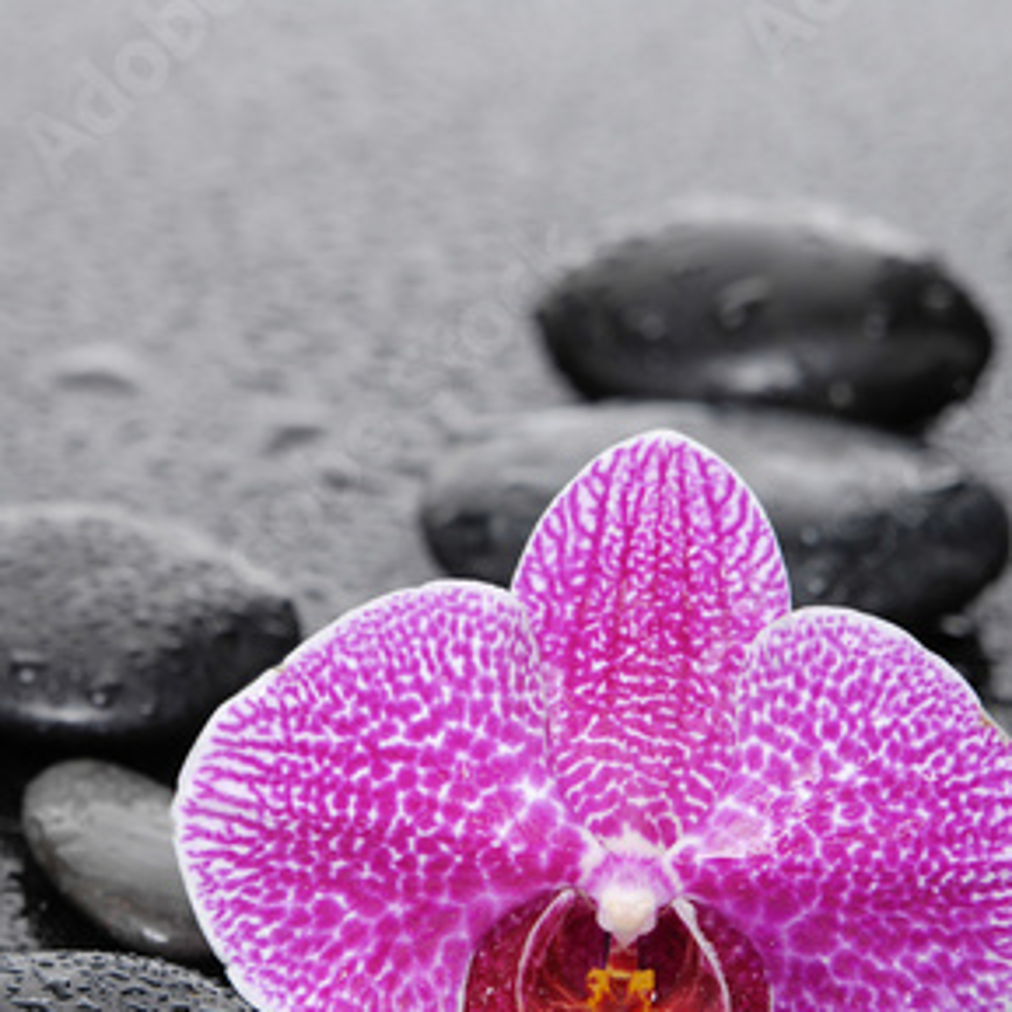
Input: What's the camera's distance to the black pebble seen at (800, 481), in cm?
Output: 46.2 cm
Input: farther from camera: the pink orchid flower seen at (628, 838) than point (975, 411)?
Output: no
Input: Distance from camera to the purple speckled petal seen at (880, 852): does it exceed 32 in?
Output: no
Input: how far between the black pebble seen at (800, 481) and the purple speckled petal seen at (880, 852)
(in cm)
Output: 14.0 cm
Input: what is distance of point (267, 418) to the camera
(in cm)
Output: 54.1 cm
